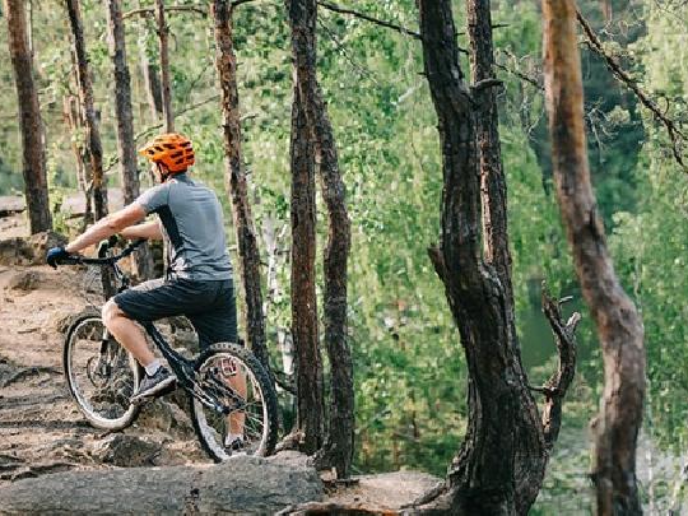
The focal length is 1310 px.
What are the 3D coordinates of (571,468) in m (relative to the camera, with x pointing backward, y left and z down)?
(-23.93, -4.17, 3.85)

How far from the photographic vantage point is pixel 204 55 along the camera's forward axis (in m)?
20.1

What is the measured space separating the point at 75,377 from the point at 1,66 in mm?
25483

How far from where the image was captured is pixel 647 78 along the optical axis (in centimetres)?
2531

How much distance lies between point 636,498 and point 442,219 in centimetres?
165

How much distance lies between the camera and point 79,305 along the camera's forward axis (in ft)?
46.8

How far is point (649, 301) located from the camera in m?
24.1

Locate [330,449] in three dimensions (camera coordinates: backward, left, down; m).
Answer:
(-9.01, 0.09, 1.31)

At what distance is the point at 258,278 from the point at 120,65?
3481mm

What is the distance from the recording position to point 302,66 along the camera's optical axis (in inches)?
358

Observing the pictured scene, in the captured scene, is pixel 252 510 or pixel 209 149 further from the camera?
pixel 209 149

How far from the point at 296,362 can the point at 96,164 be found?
3450 mm

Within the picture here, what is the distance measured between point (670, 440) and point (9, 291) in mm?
12211

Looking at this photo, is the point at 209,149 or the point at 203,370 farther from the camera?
the point at 209,149

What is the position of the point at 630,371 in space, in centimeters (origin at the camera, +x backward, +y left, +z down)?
(-573, -126, 50)

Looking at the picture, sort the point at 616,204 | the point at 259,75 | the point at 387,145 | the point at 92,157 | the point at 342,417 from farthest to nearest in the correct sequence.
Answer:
the point at 616,204
the point at 387,145
the point at 259,75
the point at 92,157
the point at 342,417

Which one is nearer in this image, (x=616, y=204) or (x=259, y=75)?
(x=259, y=75)

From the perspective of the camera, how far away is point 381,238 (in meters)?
22.1

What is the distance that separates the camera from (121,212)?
7.39m

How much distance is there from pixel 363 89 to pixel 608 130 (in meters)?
8.44

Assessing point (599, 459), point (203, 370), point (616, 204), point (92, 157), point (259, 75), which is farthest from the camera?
point (616, 204)

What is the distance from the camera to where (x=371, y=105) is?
66.4 feet

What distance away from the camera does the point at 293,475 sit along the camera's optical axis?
6712mm
